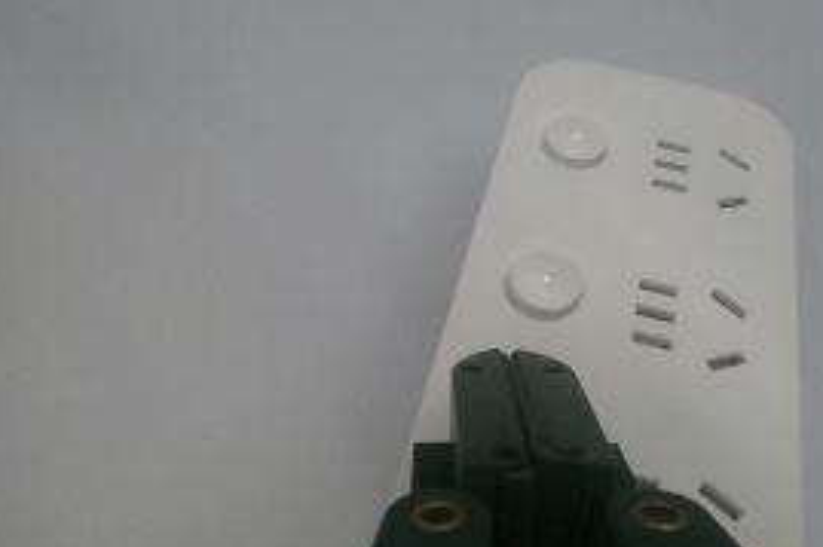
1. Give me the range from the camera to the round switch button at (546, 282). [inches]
5.1 in.
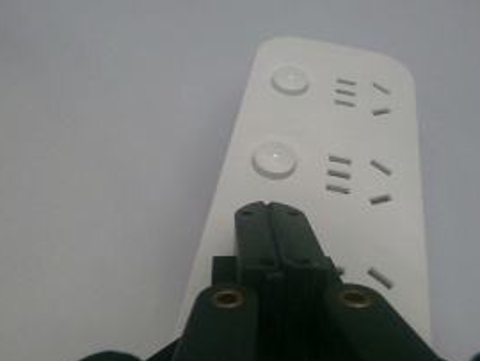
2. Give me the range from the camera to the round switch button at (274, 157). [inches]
5.2 in.
